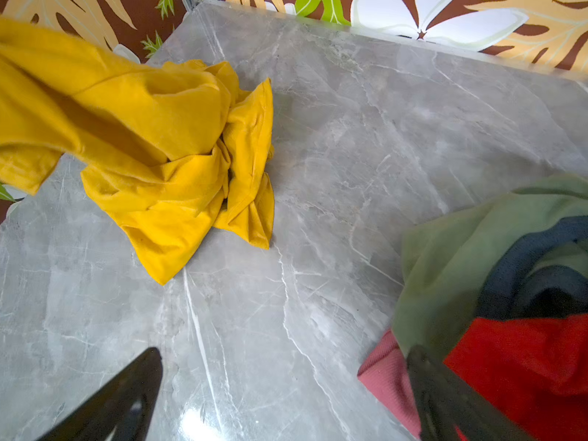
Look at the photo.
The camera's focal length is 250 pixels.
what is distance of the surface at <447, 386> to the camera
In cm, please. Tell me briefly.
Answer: From the viewpoint of this photo, the surface at <447, 386> is 7.2 cm away.
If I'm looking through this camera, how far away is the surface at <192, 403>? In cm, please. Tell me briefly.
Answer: The camera sees the surface at <192, 403> at a depth of 23.9 cm.
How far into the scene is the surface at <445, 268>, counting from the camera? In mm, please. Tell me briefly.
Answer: The camera sees the surface at <445, 268> at a depth of 172 mm.
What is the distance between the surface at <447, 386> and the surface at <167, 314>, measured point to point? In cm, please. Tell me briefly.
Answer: distance from the surface at <447, 386> to the surface at <167, 314> is roughly 28.0 cm
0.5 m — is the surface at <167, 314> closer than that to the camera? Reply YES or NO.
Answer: YES.
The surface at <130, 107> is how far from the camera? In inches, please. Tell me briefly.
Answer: Along the camera's viewing axis, the surface at <130, 107> is 6.5 in out.
